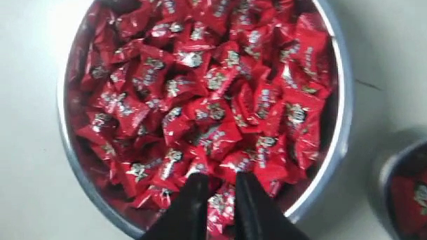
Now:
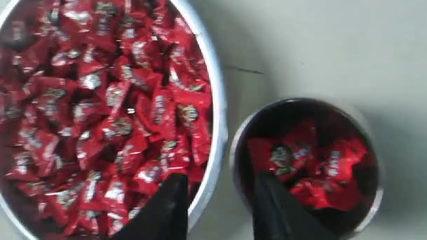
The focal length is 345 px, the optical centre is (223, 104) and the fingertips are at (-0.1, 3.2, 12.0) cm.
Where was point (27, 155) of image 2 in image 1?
[104, 117]
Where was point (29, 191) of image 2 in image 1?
[102, 154]
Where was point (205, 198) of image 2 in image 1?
[307, 203]
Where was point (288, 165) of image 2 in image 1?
out of view
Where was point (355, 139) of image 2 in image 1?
out of view
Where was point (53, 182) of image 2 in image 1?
[129, 151]
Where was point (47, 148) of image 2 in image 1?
[134, 117]
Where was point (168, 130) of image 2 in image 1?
[270, 126]
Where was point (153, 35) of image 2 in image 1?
[272, 27]
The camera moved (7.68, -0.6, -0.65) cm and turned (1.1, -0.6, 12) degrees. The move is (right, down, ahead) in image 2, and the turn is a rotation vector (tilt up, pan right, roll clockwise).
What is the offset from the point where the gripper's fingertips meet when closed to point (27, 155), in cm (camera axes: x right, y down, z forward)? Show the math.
Match in image 1: (104, 117)
Lens distortion: small
With the camera's turn undone = (104, 117) rotated by (-1.1, 0.6, -12) degrees = (114, 148)
Parallax in x = 114 - 27 = 87 px
Pixels from centre = 114 - 223 = -109 px
Depth = (focal length · move right - pixels from centre · move ahead) / parallax = (345 · 7.68 - (-109) · (-0.65)) / 87 = (2649.6 - 70.85) / 87 = 2578.75 / 87 = 29.6 cm
Right of the camera ≈ -16.5 cm
Down from the camera ≈ 4.4 cm
Offset = (right, down, depth) - fingertips = (-16.5, 4.4, 29.6) - (-0.1, 3.2, 12.0) = (-16.4, 1.2, 17.6) cm
Between the fingers? no
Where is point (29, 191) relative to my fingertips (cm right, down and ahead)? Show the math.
Match in image 1: (102, 154)
Lens distortion: small
With the camera's turn undone = (102, 154) rotated by (-1.1, 0.6, -12) degrees = (119, 184)
Parallax in x = 119 - 29 = 90 px
Pixels from centre = 119 - 223 = -104 px
Depth = (focal length · move right - pixels from centre · move ahead) / parallax = (345 · 7.68 - (-104) · (-0.65)) / 90 = (2649.6 - 67.6) / 90 = 2582 / 90 = 28.7 cm
Right of the camera ≈ -16.0 cm
Down from the camera ≈ 7.1 cm
Offset = (right, down, depth) - fingertips = (-16.0, 7.1, 28.7) - (-0.1, 3.2, 12.0) = (-15.9, 3.9, 16.7) cm
Between the fingers? no
